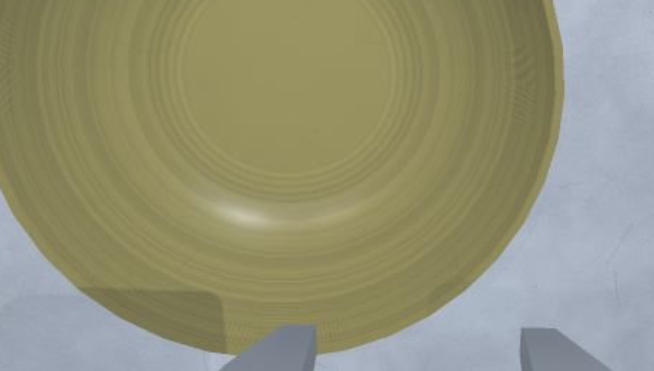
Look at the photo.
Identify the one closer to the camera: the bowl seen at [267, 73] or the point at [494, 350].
bowl seen at [267, 73]

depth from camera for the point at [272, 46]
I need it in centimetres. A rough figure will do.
26

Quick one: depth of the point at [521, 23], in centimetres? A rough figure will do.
23

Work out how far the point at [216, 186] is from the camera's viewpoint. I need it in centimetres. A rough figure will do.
28

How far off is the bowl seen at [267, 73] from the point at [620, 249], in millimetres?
165

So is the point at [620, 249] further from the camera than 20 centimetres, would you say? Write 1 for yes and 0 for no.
1

